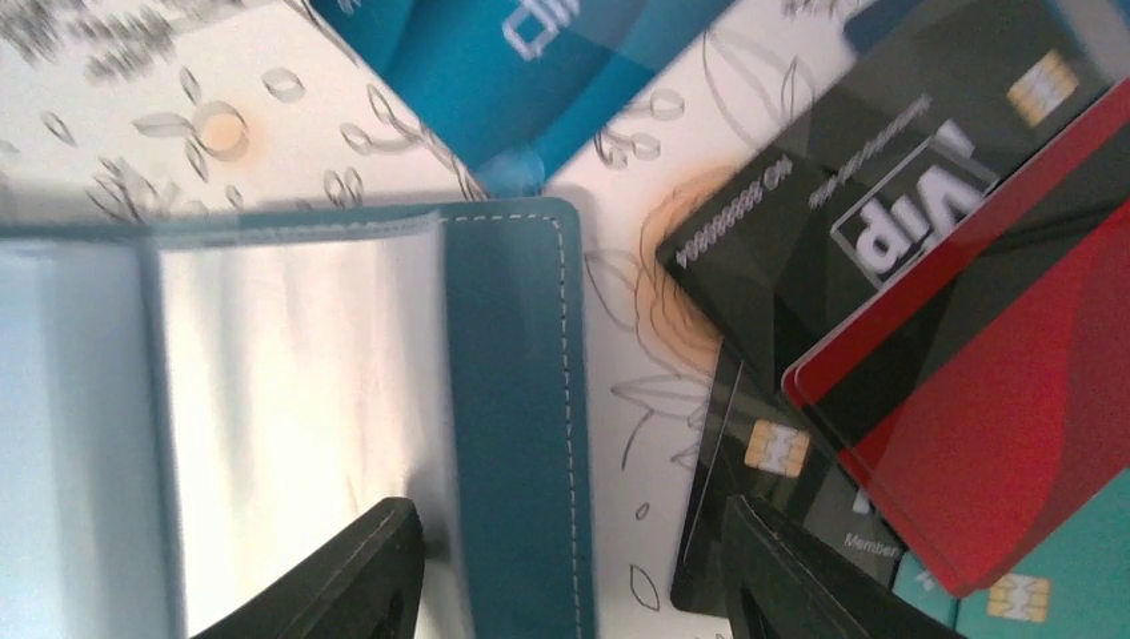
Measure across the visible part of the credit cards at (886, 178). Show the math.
True size ≈ 3.4 cm
Endpoints: (817, 103), (941, 239)
Apparent size = √((941 − 817)² + (239 − 103)²) = 184 px
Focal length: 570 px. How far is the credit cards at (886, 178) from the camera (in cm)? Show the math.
Depth = focal length × true size / apparent size = 570 × 3.4 / 184 = 10.5 cm
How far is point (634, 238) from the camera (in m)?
0.104
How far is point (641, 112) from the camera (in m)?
0.103
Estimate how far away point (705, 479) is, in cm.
10.6
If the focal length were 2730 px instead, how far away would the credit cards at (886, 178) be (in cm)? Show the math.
Depth = focal length × true size / apparent size = 2730 × 3.4 / 184 = 50.4 cm
